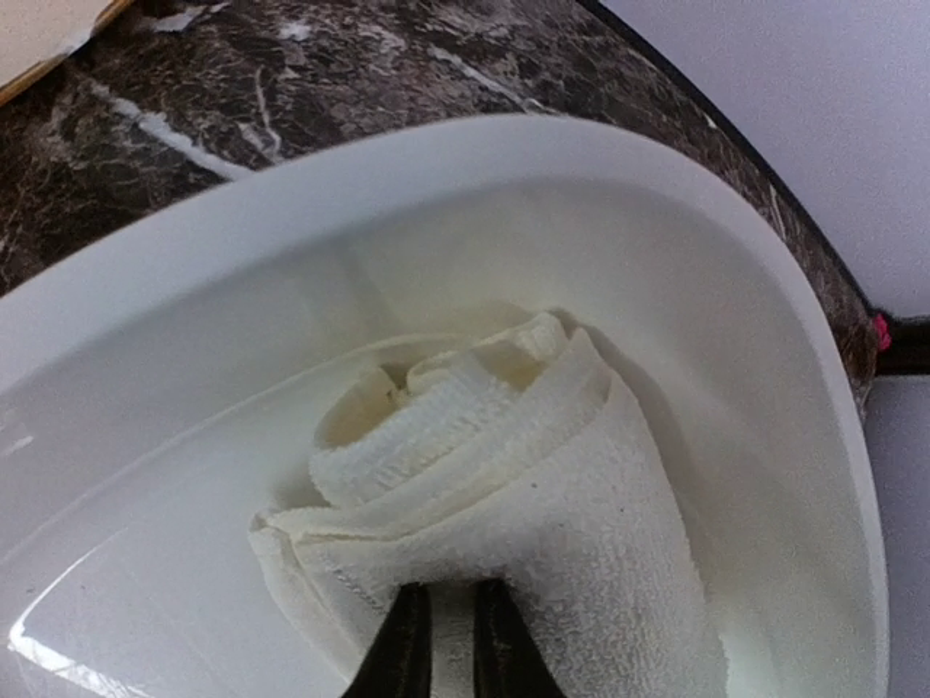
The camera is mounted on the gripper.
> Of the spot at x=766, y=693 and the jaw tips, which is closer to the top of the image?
the jaw tips
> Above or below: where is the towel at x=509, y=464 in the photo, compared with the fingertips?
above
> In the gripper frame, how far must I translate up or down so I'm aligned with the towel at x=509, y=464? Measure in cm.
3.2 up
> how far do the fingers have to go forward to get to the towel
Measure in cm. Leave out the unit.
0.7
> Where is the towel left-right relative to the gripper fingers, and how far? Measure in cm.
1.0 to the right
